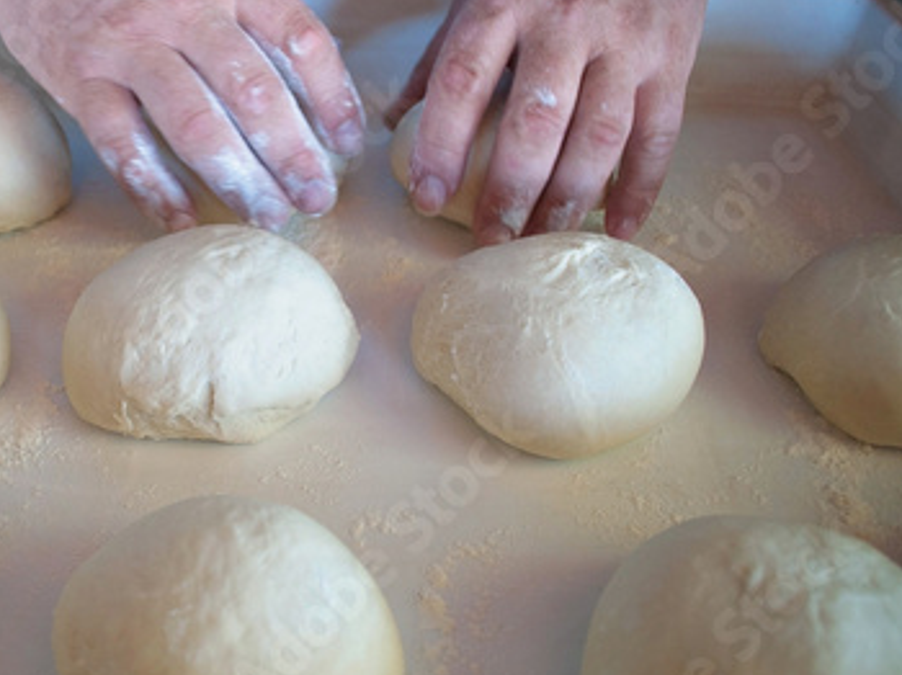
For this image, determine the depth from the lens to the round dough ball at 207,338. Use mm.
469 mm.

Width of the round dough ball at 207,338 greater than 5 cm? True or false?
True.

